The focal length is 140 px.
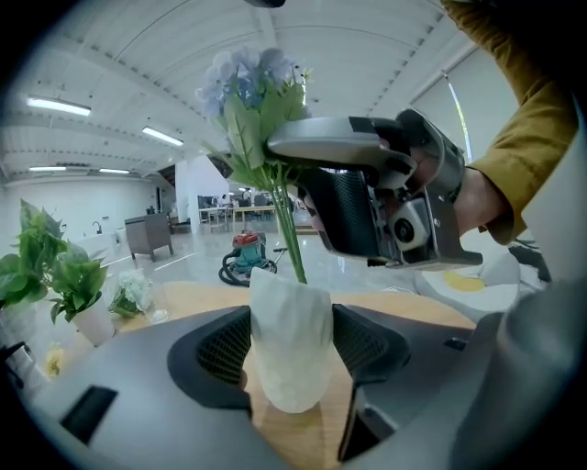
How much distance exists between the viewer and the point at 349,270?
1.50m

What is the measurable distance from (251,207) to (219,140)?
234.0cm

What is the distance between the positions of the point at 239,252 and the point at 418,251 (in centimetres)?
148.0

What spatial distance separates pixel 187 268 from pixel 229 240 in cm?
155.8

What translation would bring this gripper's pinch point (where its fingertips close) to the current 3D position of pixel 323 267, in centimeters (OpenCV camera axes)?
(35.5, 31.3, 150.2)

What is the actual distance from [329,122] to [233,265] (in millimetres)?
1645

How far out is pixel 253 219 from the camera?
166.99 inches

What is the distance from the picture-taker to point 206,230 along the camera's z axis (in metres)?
4.18

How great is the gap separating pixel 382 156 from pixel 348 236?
7.6cm

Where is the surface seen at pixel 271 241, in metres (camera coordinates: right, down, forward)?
(-0.429, 0.101, 2.815)

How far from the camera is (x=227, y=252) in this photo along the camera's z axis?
2206mm

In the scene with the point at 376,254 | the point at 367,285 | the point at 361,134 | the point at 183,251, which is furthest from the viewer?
the point at 183,251

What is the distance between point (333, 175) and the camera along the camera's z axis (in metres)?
0.12

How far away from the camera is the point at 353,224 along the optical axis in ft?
0.40

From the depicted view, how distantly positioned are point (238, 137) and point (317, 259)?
1853 millimetres

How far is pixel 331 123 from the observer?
0.303 ft

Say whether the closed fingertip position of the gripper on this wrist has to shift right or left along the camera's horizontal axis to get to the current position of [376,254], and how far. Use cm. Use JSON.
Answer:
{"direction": "right", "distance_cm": 7.1}

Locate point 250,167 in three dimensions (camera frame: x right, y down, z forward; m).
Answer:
(-0.037, -0.061, 0.111)

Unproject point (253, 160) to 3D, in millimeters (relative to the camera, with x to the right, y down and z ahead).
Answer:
(-34, -66, 108)

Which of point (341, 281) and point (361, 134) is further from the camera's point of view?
point (341, 281)

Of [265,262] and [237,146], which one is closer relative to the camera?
[237,146]

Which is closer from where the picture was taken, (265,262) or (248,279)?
(248,279)

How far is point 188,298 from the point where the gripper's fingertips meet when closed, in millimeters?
409

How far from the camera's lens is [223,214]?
4128mm

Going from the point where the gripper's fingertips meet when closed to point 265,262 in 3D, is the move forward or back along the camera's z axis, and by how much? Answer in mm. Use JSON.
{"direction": "forward", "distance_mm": 1506}

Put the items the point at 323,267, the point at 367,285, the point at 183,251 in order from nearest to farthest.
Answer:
1. the point at 367,285
2. the point at 323,267
3. the point at 183,251

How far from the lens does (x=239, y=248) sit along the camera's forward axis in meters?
1.38
